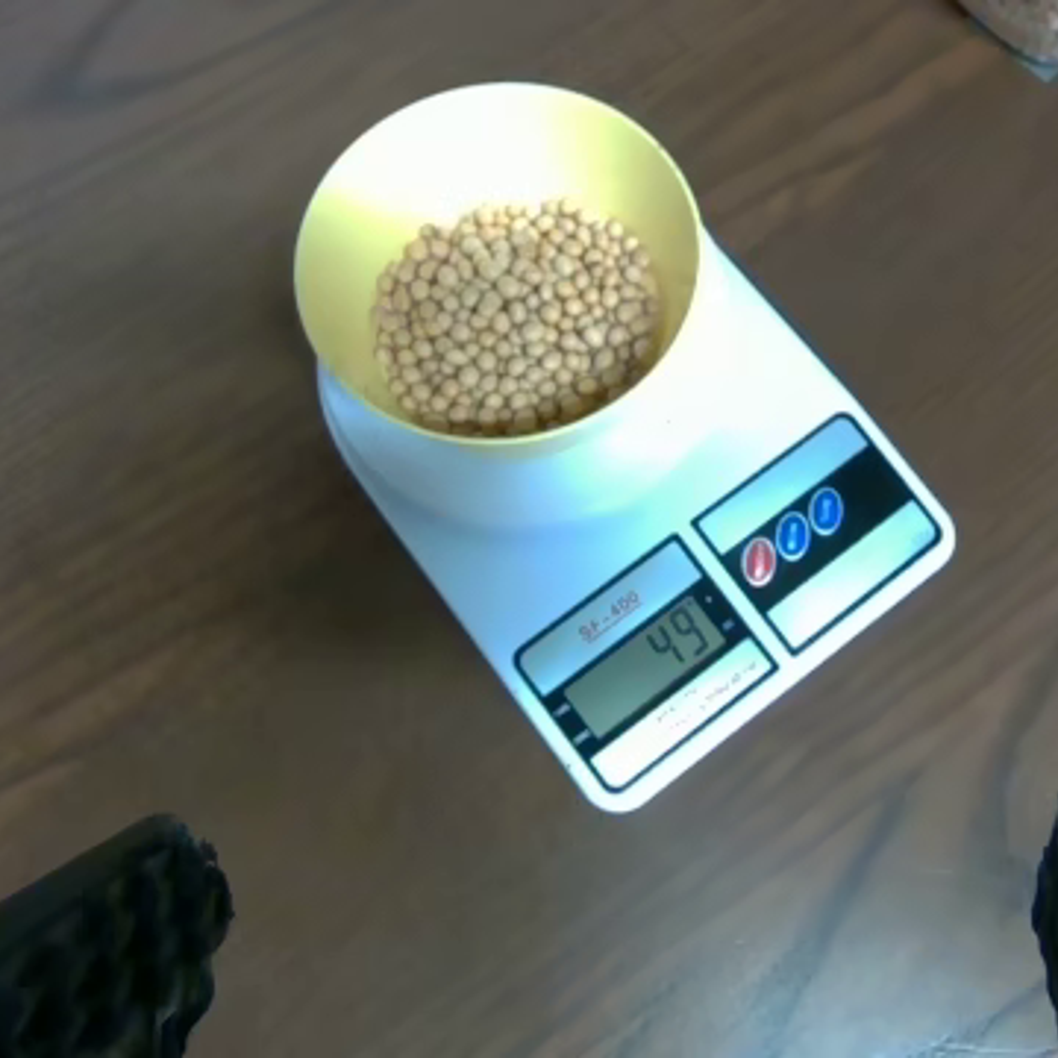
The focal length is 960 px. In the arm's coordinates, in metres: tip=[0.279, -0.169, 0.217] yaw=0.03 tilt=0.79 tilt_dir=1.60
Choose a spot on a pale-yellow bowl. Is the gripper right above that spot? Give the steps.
Pale-yellow bowl: pixel (495, 145)
Going straight down, the gripper lands at: (627, 863)
Offset right in the image ≈ -0.043 m
Offset up in the image ≈ 0.218 m
Image right, in the arm's axes = (cos(yaw), sin(yaw)) = (cos(0.03), sin(0.03)) = (1.000, 0.030)
Image up, in the arm's axes = (-sin(yaw), cos(yaw)) = (-0.030, 1.000)
Move = offset right × image right + offset up × image up = -0.043 × (1.000, 0.030) + 0.218 × (-0.030, 1.000) = (-0.050, 0.217) m
New position = tip + move = (0.279, -0.169) + (-0.050, 0.217) = (0.229, 0.048) m
Length of the move = √((-0.050)² + 0.217²) = 0.223 m
Lined up (within 0.02 m)? 0.223 ≥ 0.02, so no
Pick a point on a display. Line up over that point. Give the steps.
Display: pixel (677, 642)
Going straight down, the gripper lands at: (627, 863)
Offset right in the image ≈ 0.016 m
Offset up in the image ≈ 0.069 m
Image right, in the arm's axes = (cos(yaw), sin(yaw)) = (cos(0.03), sin(0.03)) = (1.000, 0.030)
Image up, in the arm's axes = (-sin(yaw), cos(yaw)) = (-0.030, 1.000)
Move = offset right × image right + offset up × image up = 0.016 × (1.000, 0.030) + 0.069 × (-0.030, 1.000) = (0.014, 0.069) m
New position = tip + move = (0.279, -0.169) + (0.014, 0.069) = (0.293, -0.100) m
Length of the move = √(0.014² + 0.069²) = 0.070 m
Lined up to begin with (within 0.02 m)? 0.070 ≥ 0.02, so no
